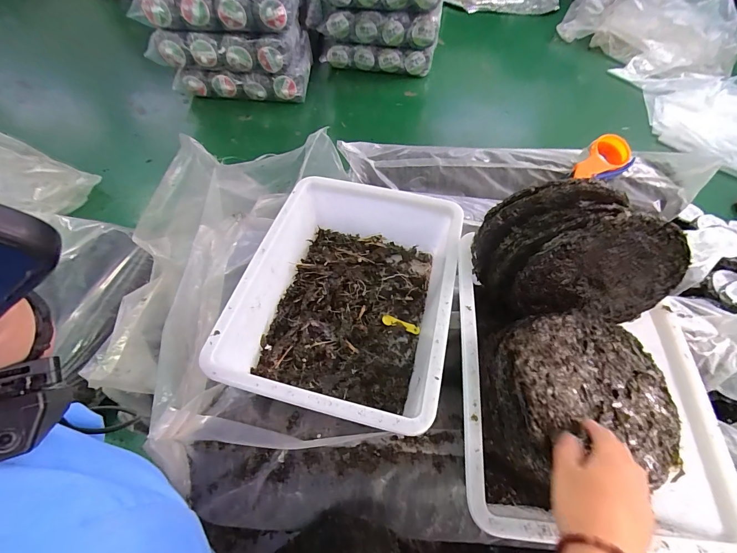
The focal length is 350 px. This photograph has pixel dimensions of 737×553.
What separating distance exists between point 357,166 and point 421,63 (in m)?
1.890

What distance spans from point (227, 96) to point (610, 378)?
6.986ft

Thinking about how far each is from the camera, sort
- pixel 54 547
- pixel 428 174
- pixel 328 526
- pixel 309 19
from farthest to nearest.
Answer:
pixel 309 19 > pixel 428 174 > pixel 328 526 > pixel 54 547

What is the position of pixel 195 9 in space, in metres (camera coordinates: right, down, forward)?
(-0.719, -1.108, 1.450)

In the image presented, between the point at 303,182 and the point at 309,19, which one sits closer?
the point at 303,182

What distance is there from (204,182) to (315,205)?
1.706 feet

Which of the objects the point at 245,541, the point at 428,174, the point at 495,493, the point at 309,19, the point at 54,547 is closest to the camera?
the point at 54,547

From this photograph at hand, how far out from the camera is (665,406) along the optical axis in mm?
403

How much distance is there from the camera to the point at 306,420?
479 millimetres

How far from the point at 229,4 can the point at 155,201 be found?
3.570 ft

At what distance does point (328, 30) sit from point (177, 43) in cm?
85.7

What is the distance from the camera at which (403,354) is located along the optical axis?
1.709ft

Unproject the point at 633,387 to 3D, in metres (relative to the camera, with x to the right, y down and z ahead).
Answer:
(0.308, 0.129, 0.406)

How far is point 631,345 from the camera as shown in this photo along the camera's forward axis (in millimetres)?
428

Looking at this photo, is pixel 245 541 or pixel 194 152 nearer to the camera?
pixel 245 541

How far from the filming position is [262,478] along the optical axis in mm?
447

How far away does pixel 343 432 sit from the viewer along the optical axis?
0.463 metres

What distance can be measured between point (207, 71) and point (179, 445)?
187.6cm

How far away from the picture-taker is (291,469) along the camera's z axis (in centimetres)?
45.0

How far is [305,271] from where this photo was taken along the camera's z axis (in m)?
0.573

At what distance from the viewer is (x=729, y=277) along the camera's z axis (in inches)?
48.71

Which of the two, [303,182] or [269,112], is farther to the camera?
[269,112]

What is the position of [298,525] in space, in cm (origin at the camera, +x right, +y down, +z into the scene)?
(-9.3, 33.1, 46.5)
